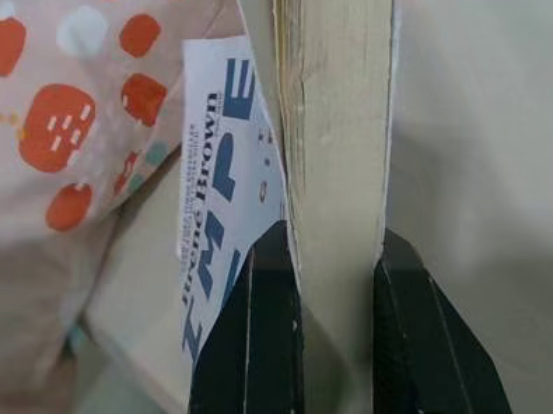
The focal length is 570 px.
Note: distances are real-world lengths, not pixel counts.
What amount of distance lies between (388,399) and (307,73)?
0.047 meters

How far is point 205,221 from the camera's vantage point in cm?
21.8

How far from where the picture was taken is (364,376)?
8.7cm

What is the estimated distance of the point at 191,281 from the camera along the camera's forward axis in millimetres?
232

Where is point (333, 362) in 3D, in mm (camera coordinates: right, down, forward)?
(8, 23, 86)

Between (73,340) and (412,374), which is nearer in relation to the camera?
(412,374)

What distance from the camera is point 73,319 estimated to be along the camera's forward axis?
0.333 metres

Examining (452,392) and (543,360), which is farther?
(543,360)

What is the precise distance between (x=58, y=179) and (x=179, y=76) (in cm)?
8.8

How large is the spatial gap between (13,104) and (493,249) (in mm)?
242

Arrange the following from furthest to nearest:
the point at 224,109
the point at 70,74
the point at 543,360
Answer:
the point at 70,74 → the point at 224,109 → the point at 543,360

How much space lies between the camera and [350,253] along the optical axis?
8.5 cm

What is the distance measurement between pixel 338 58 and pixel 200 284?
14.7cm

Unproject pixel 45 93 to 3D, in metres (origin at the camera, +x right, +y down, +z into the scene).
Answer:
(-0.120, -0.059, 0.293)

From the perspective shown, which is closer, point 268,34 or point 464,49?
point 268,34

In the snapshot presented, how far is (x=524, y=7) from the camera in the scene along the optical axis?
234 mm

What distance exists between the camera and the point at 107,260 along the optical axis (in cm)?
33.9

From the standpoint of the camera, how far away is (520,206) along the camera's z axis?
0.201 m

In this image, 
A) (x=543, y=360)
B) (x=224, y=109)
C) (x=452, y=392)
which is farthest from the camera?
(x=224, y=109)

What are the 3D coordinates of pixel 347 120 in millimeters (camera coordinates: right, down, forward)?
(11, -13, 85)

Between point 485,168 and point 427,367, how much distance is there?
0.159m

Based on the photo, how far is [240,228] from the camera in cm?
17.7

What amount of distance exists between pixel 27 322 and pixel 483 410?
0.292 m
